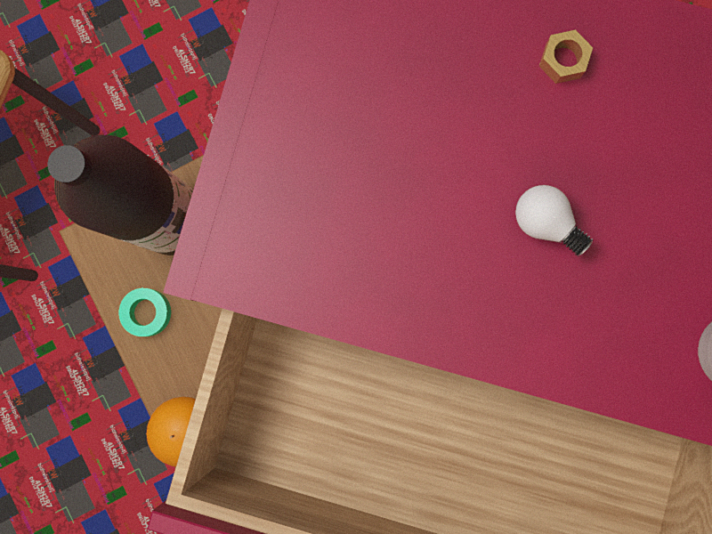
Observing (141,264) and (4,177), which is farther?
(4,177)

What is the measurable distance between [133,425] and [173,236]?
3.666ft

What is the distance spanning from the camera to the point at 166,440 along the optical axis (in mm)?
836

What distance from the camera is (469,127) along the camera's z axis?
0.468m

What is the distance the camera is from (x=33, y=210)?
73.40 inches

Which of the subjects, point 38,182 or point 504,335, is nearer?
point 504,335

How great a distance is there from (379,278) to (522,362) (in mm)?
98

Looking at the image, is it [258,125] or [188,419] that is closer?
[258,125]

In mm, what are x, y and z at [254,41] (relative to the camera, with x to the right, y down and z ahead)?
(-63, -140, 478)

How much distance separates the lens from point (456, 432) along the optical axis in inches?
23.30

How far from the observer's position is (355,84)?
47.3 centimetres

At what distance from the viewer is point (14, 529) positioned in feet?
5.917

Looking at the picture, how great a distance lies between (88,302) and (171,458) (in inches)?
43.19

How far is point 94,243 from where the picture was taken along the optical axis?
0.930 metres

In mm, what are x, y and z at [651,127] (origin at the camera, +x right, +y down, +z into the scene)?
(177, -84, 464)

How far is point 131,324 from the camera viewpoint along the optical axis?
90.1 cm

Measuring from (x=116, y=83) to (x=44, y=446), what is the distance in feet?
2.903

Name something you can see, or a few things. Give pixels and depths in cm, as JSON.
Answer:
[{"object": "nut", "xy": [570, 44], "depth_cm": 46.2}, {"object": "bottle", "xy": [120, 192], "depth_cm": 66.9}, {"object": "bulb", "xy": [550, 218], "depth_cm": 43.2}]
